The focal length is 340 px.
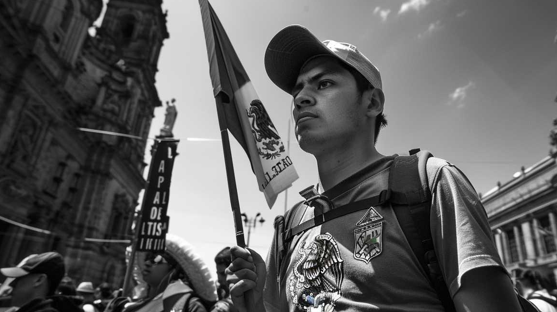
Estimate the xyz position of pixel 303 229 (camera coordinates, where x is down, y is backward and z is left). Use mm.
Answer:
(321, -1486, -111)

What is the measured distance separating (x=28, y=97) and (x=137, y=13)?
19179 mm

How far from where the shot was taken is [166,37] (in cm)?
3815

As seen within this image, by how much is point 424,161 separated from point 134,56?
3566 centimetres

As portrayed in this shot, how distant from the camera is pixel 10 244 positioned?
18608 mm

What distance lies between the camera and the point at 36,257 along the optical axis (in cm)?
346

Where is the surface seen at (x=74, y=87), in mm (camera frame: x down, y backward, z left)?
(-4702, -24823, 13907)

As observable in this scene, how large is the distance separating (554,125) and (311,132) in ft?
124

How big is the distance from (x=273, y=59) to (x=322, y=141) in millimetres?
622

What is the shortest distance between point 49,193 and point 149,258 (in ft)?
71.1

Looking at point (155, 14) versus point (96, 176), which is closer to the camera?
point (96, 176)

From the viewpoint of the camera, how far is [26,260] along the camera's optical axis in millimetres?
3452

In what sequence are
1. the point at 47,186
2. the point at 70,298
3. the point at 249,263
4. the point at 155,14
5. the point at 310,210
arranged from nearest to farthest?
the point at 249,263 → the point at 310,210 → the point at 70,298 → the point at 47,186 → the point at 155,14

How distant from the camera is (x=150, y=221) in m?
7.47

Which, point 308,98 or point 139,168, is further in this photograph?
point 139,168

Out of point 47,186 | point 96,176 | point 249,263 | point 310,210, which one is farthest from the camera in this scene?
point 96,176

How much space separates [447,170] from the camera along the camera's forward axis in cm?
109

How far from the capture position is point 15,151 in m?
18.0

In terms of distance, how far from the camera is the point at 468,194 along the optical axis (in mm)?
1020

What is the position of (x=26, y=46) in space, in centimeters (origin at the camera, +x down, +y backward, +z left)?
(-541, -1821, 1243)

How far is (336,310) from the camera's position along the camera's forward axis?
1.14m

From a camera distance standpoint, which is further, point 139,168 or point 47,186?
point 139,168

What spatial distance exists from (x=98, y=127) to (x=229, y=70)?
27.2 meters
